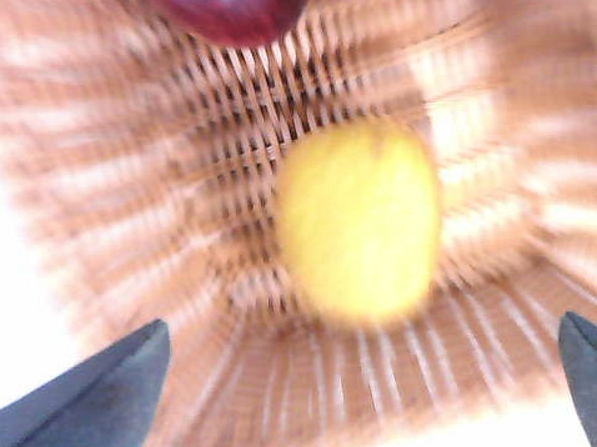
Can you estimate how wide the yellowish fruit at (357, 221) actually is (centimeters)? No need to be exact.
Looks like 6 cm.
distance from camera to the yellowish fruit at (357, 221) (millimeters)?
The camera is 178 mm from the yellowish fruit at (357, 221).
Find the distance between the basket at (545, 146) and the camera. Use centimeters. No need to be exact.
That's 20 cm.
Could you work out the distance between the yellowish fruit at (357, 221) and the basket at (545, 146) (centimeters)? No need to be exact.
Looks like 7 cm.
